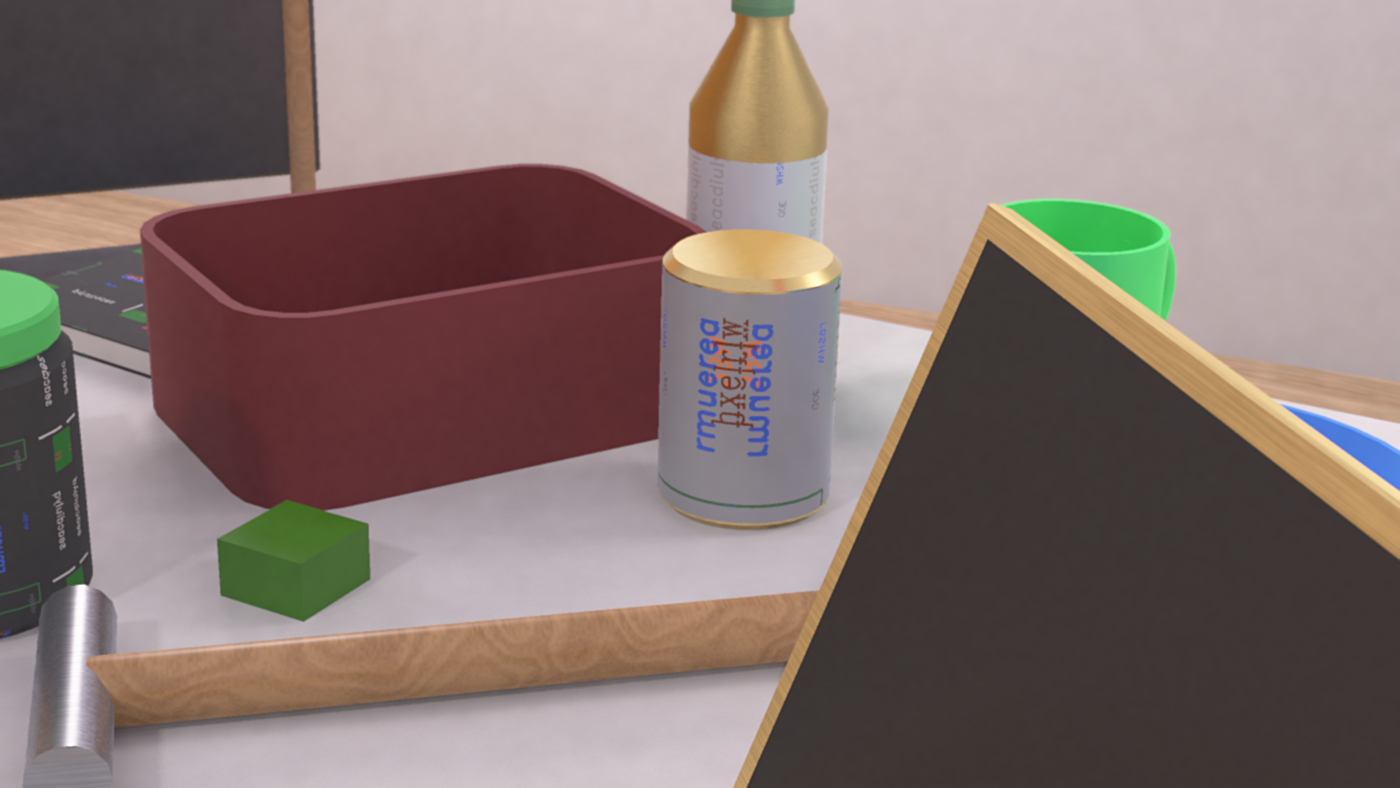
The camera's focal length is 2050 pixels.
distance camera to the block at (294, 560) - 76.2 centimetres
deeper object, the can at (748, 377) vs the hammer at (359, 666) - the can
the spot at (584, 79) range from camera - 357.7 centimetres
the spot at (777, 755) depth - 61.6 centimetres
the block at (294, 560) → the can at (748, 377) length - 19.3 centimetres
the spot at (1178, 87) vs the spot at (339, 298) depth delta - 220.6 centimetres
